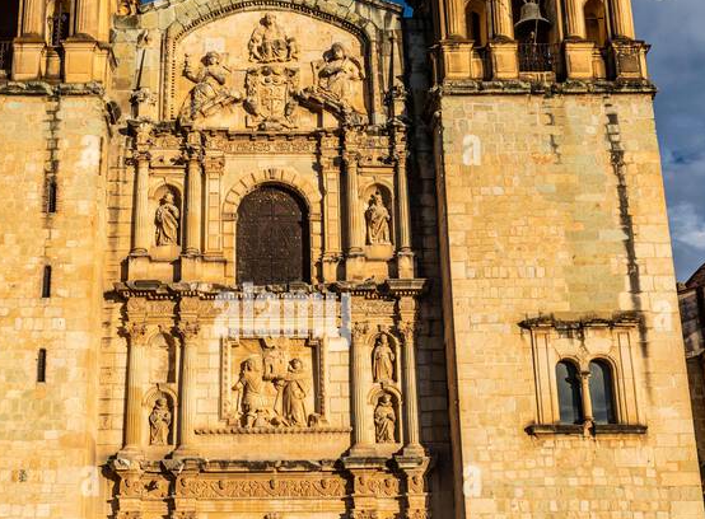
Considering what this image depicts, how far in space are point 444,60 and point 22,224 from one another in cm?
986

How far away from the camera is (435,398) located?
19942mm

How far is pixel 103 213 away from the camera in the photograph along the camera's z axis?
20.7 meters

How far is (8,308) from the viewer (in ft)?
61.8

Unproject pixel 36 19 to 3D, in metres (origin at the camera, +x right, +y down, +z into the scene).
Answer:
(-7.16, -5.37, 22.03)

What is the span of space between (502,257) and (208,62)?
8376 millimetres

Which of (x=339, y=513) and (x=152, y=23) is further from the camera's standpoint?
(x=152, y=23)

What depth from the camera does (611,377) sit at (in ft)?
63.8

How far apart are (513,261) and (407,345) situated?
2.75 metres

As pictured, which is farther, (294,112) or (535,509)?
(294,112)

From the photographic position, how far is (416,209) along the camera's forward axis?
21878 mm

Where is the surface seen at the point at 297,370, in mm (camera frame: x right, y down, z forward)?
(-1166, 2341, 19989)

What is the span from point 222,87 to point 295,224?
12.5 ft

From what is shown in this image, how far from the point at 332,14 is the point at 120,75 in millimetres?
5238

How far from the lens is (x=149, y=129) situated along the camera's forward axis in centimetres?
2202

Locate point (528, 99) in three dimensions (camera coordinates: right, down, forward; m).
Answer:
(3.78, -3.40, 21.79)

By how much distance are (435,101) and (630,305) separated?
240 inches

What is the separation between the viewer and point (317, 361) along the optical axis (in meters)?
20.1

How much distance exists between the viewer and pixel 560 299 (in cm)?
1986

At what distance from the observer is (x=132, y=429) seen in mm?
19056
